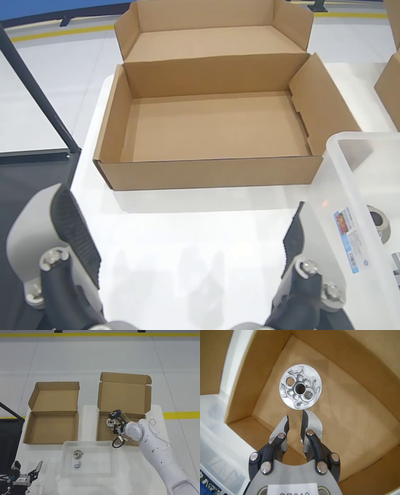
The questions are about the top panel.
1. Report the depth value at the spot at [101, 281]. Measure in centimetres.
24
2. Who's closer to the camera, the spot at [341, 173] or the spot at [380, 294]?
spot at [380, 294]
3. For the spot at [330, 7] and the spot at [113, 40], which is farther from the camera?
spot at [330, 7]
